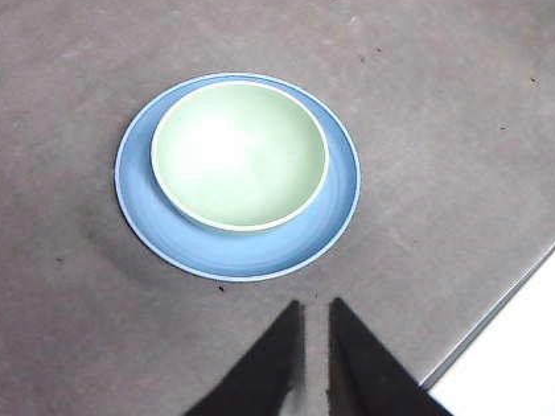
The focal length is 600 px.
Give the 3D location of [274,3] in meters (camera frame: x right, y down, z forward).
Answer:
(-0.004, -0.216, 0.624)

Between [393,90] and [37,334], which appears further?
[393,90]

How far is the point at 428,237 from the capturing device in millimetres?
513

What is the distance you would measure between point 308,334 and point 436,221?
0.153 m

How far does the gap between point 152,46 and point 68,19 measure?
0.086 metres

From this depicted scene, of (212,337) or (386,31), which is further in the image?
(386,31)

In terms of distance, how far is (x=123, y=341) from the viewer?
0.452 m

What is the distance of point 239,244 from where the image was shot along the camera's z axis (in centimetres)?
48.7

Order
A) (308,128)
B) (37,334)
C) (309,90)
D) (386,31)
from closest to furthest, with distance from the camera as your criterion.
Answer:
1. (37,334)
2. (308,128)
3. (309,90)
4. (386,31)

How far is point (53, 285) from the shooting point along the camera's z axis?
0.466m

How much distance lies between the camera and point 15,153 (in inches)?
20.28

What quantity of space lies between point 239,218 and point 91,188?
12.5cm

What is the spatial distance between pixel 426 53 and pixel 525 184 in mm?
172

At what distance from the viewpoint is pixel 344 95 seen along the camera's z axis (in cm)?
57.5

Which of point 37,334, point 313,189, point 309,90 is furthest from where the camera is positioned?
point 309,90

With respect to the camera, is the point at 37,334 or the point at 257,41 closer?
the point at 37,334

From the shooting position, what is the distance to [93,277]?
0.472m

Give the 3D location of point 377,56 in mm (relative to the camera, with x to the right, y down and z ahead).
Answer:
(102, -156, 602)

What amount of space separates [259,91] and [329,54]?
10.5 cm

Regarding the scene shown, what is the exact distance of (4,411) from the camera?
0.423 metres

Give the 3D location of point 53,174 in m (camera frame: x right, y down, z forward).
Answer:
(-0.184, -0.028, 0.510)

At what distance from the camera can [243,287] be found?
0.481 m

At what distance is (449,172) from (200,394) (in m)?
0.289
